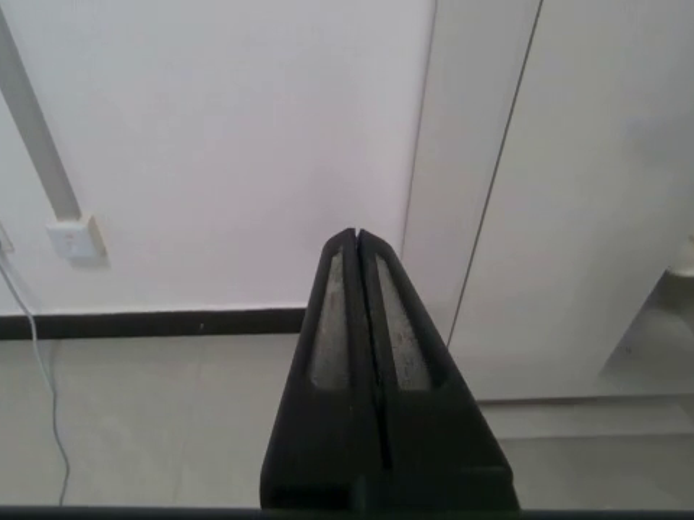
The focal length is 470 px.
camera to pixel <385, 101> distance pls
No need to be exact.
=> 63 cm.
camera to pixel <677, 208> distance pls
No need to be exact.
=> 48 cm.
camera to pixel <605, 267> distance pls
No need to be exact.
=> 52 cm.
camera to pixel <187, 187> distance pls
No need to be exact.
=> 67 cm.
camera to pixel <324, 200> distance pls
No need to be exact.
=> 70 cm.
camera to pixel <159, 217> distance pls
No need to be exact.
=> 69 cm.
